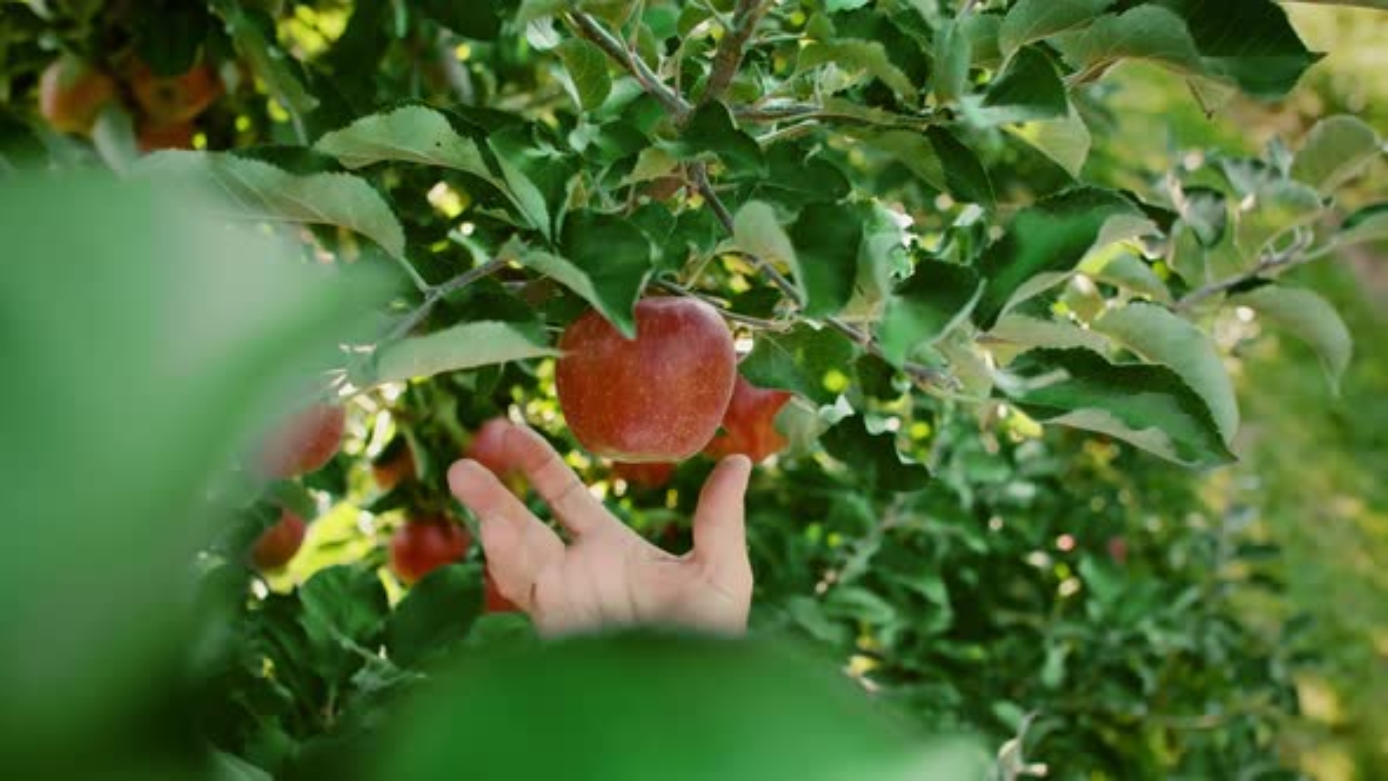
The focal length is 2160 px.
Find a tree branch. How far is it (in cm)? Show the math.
Position in the image: (702, 170)
Edges: (584, 15), (918, 386)
Apparent size = sqrt((918 - 584)^2 + (386 - 15)^2) = 499 px
Actual size: about 20.3 cm
Distance from the camera = focal length * actual size / apparent size = 2160 * 20.3 / 499 = 87.9 cm
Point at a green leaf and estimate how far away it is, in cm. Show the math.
Position in the image: (290, 194)
Edges: (147, 158), (403, 229)
Apparent size = sqrt((403 - 147)^2 + (229 - 158)^2) = 266 px
Actual size: about 10.4 cm
Distance from the camera = focal length * actual size / apparent size = 2160 * 10.4 / 266 = 84.5 cm
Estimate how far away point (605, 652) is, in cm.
45.6
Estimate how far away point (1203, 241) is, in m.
1.18
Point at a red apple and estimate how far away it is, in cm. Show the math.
Position in the image: (648, 382)
Edges: (563, 410), (732, 349)
Apparent size = sqrt((732 - 563)^2 + (410 - 349)^2) = 180 px
Actual size: about 7.9 cm
Distance from the camera = focal length * actual size / apparent size = 2160 * 7.9 / 180 = 94.8 cm
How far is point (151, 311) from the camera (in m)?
0.45
